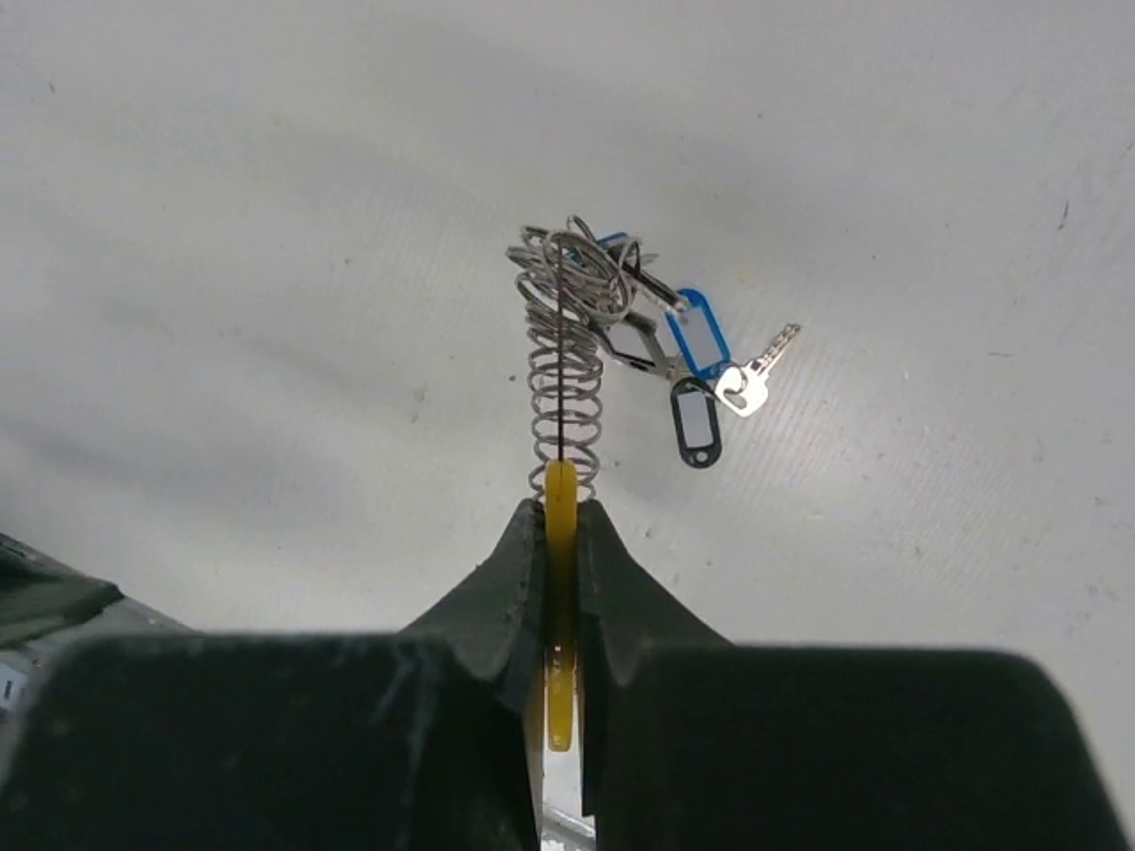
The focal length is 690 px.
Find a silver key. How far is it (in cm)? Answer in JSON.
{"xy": [742, 390], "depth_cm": 35.6}
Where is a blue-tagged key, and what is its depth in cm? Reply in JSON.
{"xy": [696, 327], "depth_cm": 35.3}
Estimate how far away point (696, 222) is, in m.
0.35
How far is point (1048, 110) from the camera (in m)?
0.31
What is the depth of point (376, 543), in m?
0.40
